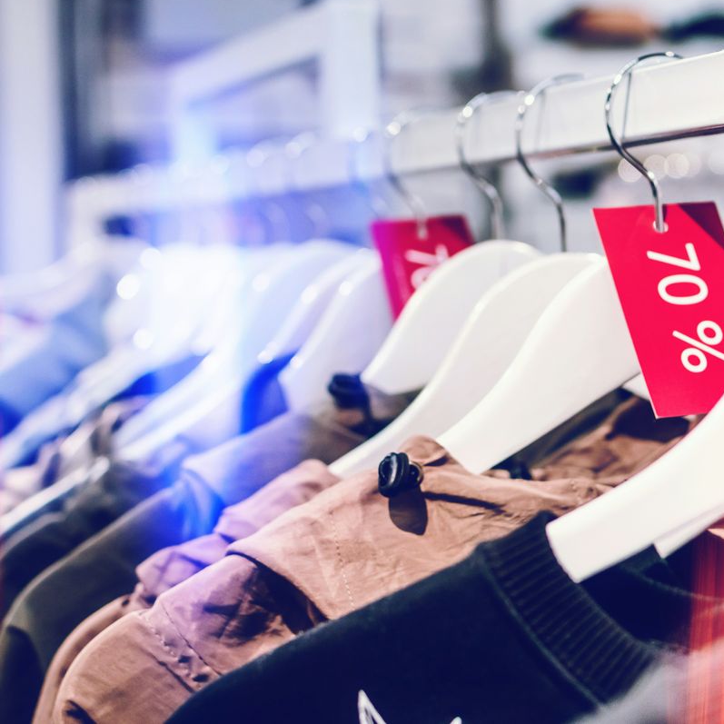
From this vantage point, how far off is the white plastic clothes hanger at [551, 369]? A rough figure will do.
760 mm.
